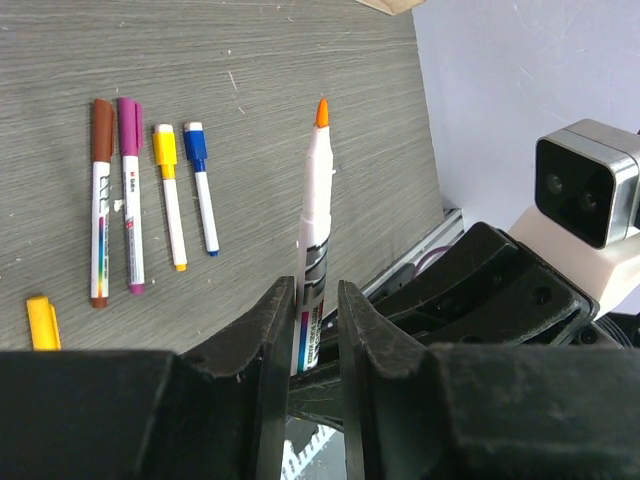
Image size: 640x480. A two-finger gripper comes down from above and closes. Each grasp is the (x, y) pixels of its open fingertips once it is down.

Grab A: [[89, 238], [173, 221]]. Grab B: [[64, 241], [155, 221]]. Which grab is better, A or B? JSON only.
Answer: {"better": "B", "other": "blocked"}

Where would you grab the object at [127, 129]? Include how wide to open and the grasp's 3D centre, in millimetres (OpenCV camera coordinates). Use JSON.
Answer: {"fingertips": [[72, 199], [150, 202]], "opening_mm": 53, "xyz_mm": [-146, -29, 276]}

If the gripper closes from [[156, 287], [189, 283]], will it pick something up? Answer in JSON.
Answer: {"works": false, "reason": "misses"}

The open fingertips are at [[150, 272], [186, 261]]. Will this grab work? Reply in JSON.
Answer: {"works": false, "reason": "off_balance"}

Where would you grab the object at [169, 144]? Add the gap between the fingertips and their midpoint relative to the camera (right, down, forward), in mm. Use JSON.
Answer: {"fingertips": [[149, 200], [186, 198]], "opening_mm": 31, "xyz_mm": [-119, -33, 306]}

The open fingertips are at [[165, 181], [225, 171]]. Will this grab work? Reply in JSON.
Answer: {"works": false, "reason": "blocked"}

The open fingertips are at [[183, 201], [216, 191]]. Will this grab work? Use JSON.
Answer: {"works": true}

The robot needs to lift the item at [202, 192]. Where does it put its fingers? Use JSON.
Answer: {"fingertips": [[183, 192], [215, 189]]}

